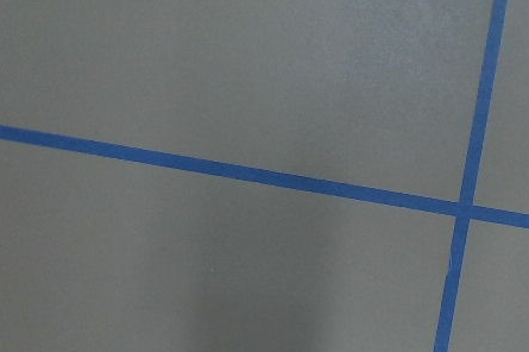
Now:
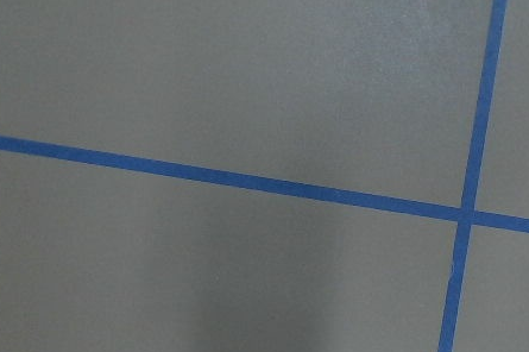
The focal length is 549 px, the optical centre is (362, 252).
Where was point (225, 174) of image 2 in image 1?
[222, 165]
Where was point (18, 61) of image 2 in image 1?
[14, 49]
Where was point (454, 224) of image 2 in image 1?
[452, 218]
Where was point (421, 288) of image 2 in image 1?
[418, 283]
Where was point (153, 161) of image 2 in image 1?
[150, 151]
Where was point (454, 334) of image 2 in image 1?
[451, 330]
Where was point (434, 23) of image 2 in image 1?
[435, 15]
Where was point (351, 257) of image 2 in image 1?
[348, 251]
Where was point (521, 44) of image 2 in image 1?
[522, 38]
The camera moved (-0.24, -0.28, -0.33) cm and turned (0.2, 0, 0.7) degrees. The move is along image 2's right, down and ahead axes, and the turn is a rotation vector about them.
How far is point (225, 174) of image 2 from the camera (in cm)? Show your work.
In image 1: (222, 165)
Lens distortion: small
Corrected for the turn = (222, 165) rotated by (-0.2, 0, -0.7) degrees = (221, 169)
Parallax in y = 169 - 174 = -5 px, too small to triangulate
Depth by eye ≈ 40.0 cm
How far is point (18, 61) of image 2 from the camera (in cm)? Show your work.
In image 1: (14, 49)
Lens distortion: small
Corrected for the turn = (14, 49) rotated by (-0.2, 0, -0.7) degrees = (12, 55)
Parallax in x = 12 - 18 = -6 px, too small to triangulate
Depth by eye ≈ 40.4 cm
